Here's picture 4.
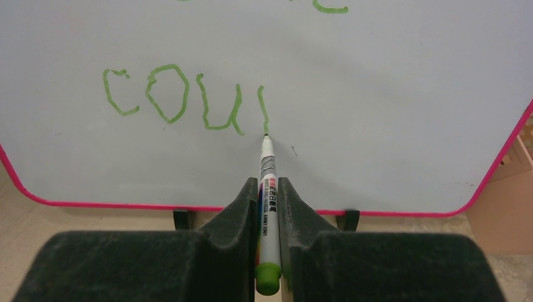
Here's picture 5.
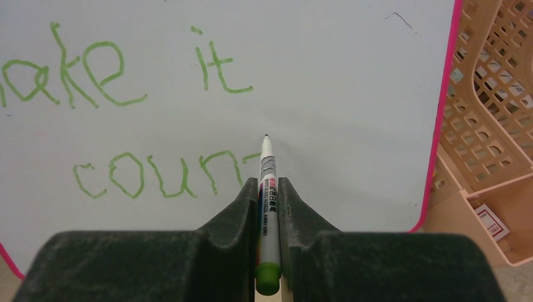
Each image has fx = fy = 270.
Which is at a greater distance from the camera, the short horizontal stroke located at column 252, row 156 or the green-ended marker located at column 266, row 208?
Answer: The short horizontal stroke
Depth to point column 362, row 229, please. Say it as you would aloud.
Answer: Twenty-eight centimetres
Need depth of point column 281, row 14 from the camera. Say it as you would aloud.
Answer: Nineteen centimetres
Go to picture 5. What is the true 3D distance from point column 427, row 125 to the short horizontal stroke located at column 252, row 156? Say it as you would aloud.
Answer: Sixteen centimetres
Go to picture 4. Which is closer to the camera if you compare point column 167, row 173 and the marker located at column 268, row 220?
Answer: The marker located at column 268, row 220
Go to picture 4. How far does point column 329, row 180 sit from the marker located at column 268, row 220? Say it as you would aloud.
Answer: Fifteen centimetres
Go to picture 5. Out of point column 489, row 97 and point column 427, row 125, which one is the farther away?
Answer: Point column 489, row 97
